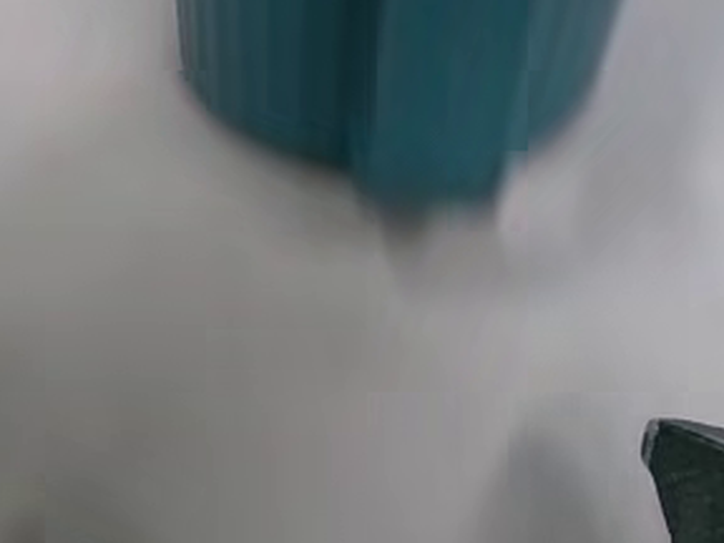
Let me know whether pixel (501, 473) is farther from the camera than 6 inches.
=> No
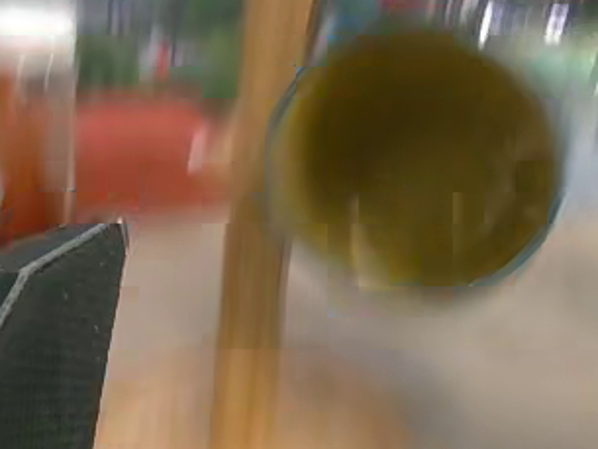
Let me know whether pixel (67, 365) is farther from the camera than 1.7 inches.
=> Yes
